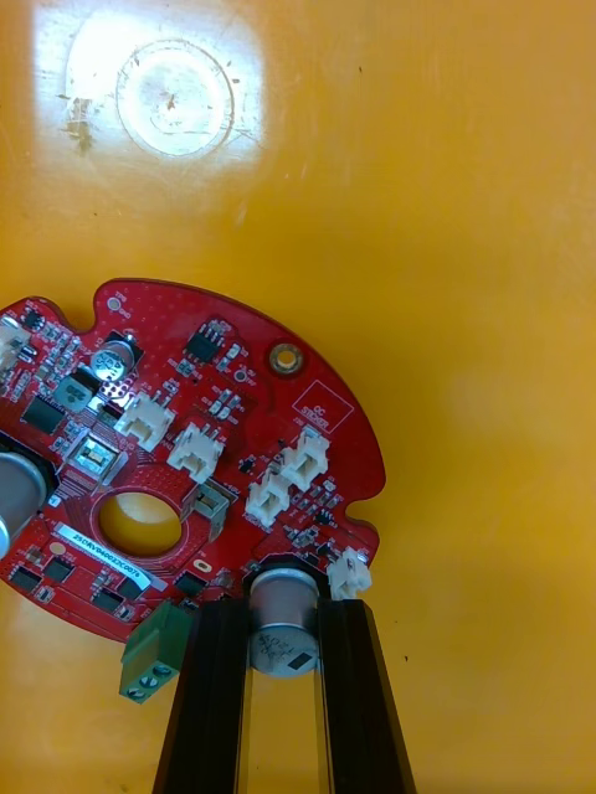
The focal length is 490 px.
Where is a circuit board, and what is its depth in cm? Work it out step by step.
Position in the image: (251, 442)
Opposite edges: (42, 460), (381, 460)
Size in the image = 381 - 42 = 339 px
Actual size ~ 6.8 cm
Distance from the camera = focal length * actual size / size in the image = 490 * 6.8 / 339 = 9.8 cm
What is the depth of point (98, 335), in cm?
8.9
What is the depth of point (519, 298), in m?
0.103
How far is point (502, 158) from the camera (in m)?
0.094
